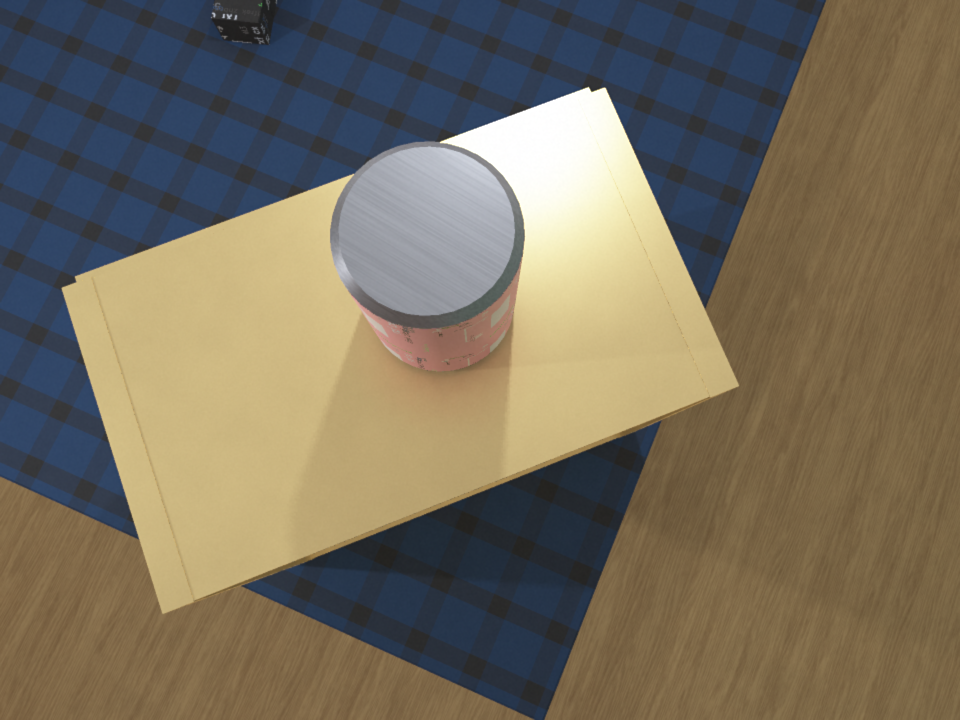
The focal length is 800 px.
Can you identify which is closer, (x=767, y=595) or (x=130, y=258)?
(x=130, y=258)

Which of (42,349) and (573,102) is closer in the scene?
(573,102)

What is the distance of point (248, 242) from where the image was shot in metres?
0.412

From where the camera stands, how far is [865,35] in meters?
1.649

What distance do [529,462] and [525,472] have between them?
26.2 centimetres

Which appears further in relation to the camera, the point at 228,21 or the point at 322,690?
the point at 322,690

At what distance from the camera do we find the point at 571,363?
40.1 centimetres

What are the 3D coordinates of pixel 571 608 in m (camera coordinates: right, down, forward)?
(0.074, 0.202, 0.648)

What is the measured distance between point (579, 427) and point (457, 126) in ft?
1.351

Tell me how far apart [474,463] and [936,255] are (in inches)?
59.14

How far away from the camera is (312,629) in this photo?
1.453m

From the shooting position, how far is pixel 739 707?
4.682 ft

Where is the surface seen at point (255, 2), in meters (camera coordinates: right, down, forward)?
(-0.197, -0.314, 0.702)

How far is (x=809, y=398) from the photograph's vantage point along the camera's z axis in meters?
1.521

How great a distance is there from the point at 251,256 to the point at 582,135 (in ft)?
0.604

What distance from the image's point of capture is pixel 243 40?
2.396ft

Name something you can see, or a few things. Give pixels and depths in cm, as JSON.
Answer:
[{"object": "can", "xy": [431, 252], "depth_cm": 29.7}]

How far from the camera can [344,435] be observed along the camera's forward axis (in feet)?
1.296
